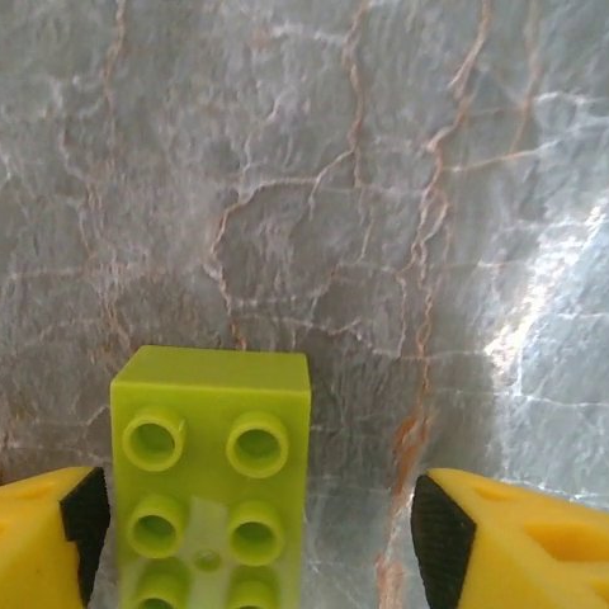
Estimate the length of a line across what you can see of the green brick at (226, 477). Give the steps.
Real span ≈ 3.1 cm
Edge pixels: (114, 477), (305, 477)
Span in the image = 305 - 114 = 191 px
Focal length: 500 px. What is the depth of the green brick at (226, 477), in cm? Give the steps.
Depth = focal length · real span / span in the image = 500 · 3.1 / 191 = 8.1 cm
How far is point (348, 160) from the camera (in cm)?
8.6
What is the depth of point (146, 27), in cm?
8.3
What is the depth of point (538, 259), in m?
0.088
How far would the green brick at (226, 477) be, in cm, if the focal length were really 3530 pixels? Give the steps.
Depth = focal length · real span / span in the image = 3530 · 3.1 / 191 = 57.3 cm
